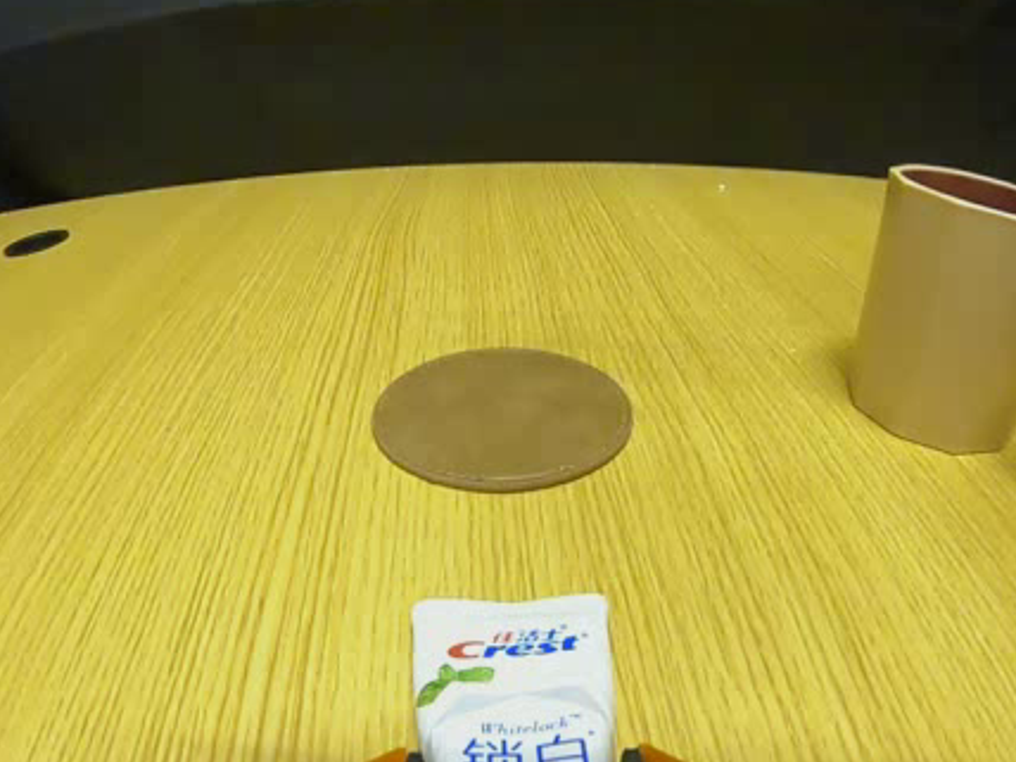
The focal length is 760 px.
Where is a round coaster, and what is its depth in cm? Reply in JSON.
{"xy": [504, 416], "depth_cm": 25.7}
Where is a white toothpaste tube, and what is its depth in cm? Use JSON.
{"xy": [513, 661], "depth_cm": 15.4}
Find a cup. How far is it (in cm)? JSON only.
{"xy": [979, 281], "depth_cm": 20.4}
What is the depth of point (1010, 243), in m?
0.191
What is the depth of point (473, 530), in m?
0.213
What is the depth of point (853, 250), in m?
0.418
